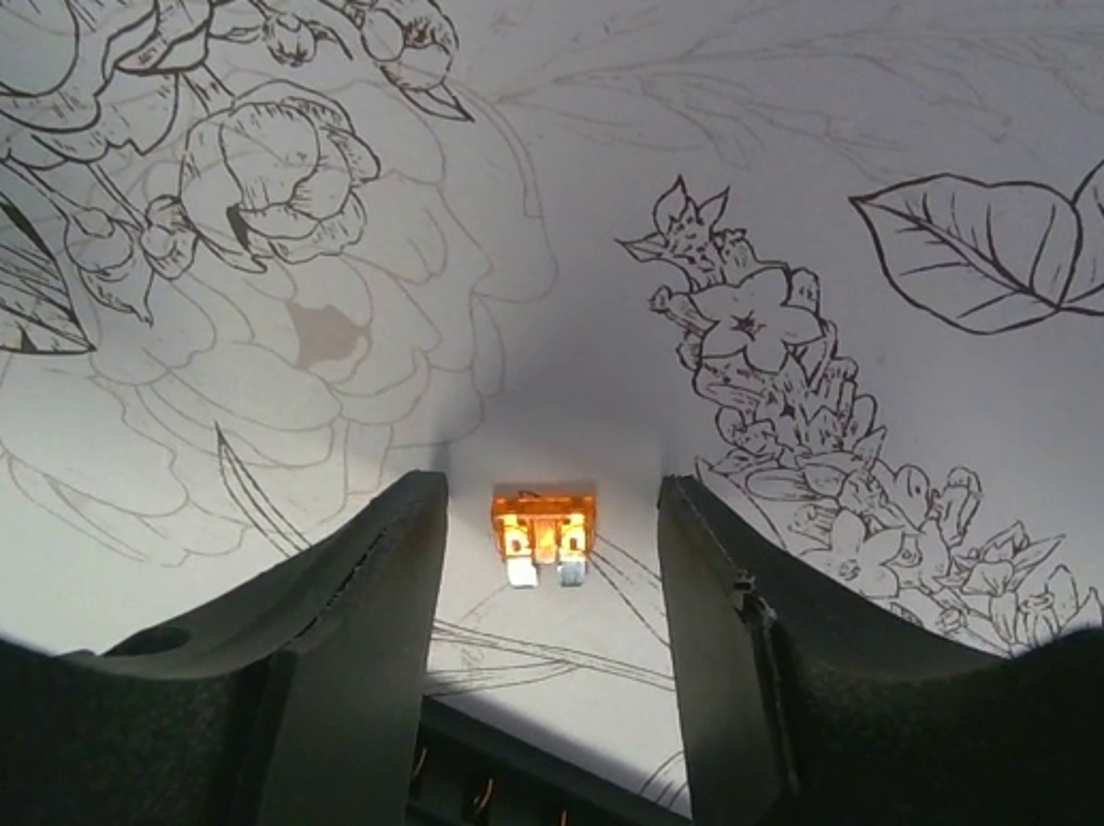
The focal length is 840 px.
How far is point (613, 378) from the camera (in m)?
0.146
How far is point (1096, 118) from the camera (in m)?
0.129
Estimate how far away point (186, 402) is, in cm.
14.8
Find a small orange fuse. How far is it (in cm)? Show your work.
Pixel: (541, 526)
Opposite edges: (496, 538), (592, 538)
Size in pixels = 592 - 496 = 96 px
Physical size ≈ 1.8 cm
Distance from the camera = focal length · physical size / size in pixels = 840 · 1.8 / 96 = 15.8 cm
